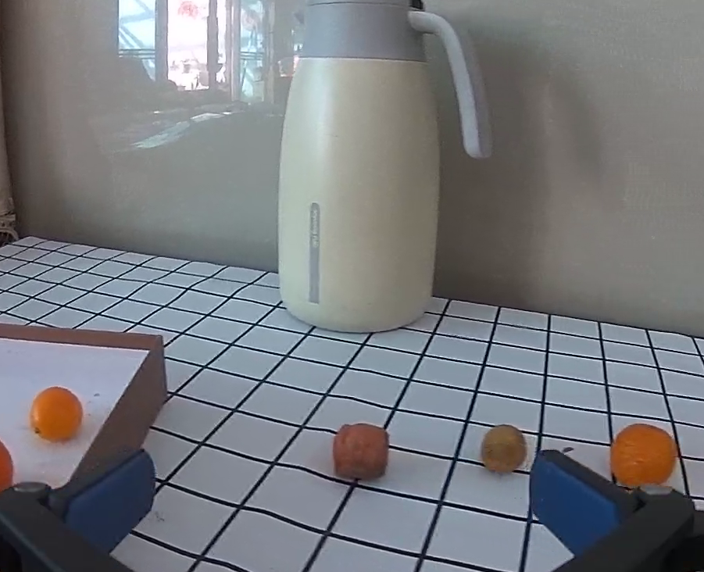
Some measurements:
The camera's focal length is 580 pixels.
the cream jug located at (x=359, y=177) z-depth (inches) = 16.8
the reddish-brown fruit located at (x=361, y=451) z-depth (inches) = 11.4
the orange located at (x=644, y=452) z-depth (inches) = 10.9
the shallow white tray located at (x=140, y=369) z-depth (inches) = 12.3
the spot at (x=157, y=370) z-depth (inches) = 13.6
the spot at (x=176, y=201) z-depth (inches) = 25.8
